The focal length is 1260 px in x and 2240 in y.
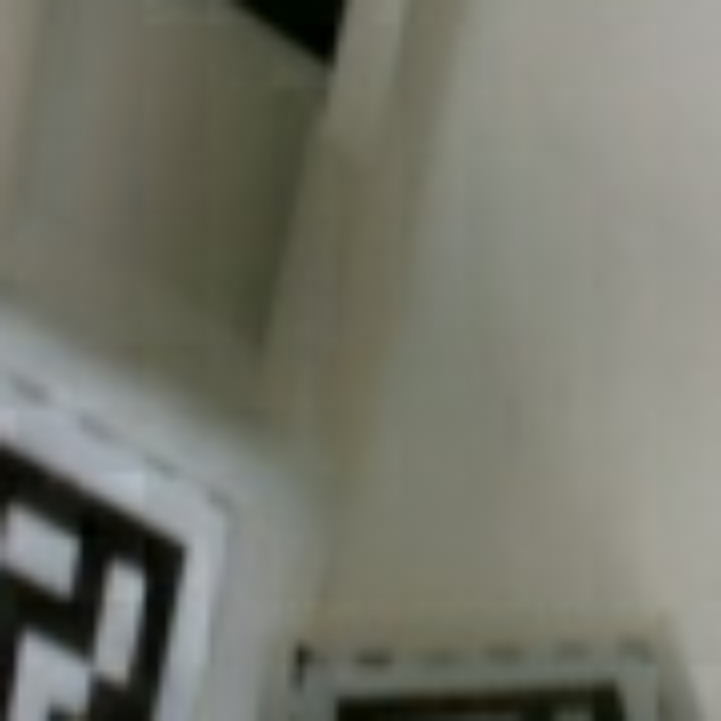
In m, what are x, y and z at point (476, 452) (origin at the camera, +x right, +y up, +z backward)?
(0.009, -0.004, -0.099)

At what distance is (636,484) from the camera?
0.10 metres

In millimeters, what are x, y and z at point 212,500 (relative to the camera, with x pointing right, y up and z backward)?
(-12, -6, -102)

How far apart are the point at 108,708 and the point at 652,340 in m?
0.05

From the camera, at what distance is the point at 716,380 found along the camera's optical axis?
9.8 cm

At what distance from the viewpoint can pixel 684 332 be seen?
3.85 inches

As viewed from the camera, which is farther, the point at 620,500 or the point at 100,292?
the point at 100,292

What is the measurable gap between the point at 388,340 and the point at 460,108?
0.01 meters

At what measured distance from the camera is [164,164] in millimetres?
190

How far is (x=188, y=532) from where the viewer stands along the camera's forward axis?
0.335ft

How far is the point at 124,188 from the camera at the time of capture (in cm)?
19.0

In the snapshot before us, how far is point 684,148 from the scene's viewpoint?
9.6cm

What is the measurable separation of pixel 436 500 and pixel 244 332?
9.5 centimetres

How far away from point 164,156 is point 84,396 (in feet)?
0.30

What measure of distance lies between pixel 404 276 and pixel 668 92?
0.02 metres

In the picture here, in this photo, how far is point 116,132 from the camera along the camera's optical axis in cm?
18.9

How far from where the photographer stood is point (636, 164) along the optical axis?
0.10 meters

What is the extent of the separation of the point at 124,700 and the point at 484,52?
4.2 centimetres

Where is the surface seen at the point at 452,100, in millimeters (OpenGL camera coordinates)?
(7, 11, -97)
